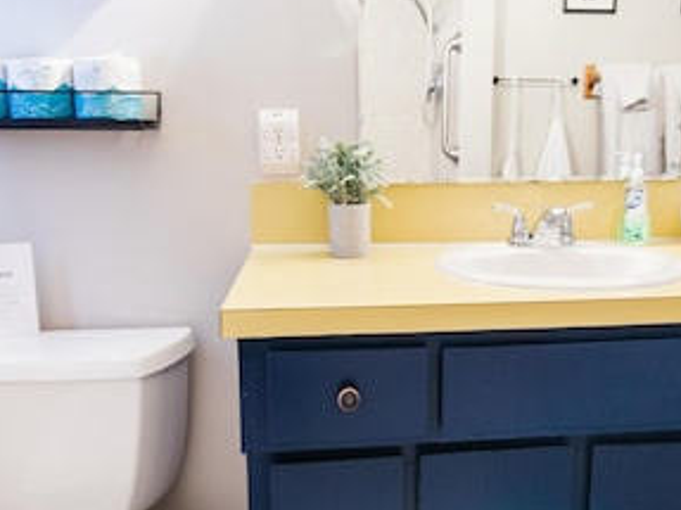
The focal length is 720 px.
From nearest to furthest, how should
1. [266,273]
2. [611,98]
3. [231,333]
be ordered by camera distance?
[231,333], [266,273], [611,98]

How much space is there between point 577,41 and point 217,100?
29.8 inches

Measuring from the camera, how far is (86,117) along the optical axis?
4.51 feet

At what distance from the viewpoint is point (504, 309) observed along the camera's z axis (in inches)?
41.4

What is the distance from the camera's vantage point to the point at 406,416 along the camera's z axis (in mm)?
1089

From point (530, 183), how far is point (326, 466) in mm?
763

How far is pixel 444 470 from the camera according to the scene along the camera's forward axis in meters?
1.13

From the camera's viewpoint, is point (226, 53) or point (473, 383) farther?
point (226, 53)

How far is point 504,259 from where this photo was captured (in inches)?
54.9

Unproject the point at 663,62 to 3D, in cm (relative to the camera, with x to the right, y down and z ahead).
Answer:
(70, -41, 151)

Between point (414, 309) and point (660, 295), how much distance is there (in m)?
0.39

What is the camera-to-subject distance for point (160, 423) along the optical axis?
141 centimetres

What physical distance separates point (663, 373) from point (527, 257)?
1.29ft

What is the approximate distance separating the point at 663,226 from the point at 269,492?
105cm

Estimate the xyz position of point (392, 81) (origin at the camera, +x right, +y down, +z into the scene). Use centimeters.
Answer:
(11, -35, 147)

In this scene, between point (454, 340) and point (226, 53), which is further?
point (226, 53)

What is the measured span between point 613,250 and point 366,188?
1.73 feet

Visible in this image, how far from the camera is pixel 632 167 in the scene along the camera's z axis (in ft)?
4.98

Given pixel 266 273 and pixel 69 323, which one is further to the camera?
pixel 69 323

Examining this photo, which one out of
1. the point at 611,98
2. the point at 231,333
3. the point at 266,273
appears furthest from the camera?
the point at 611,98

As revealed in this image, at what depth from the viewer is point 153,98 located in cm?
143

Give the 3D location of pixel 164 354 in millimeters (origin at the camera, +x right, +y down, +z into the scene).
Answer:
(-326, 189, 1391)

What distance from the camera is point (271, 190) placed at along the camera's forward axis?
59.3 inches
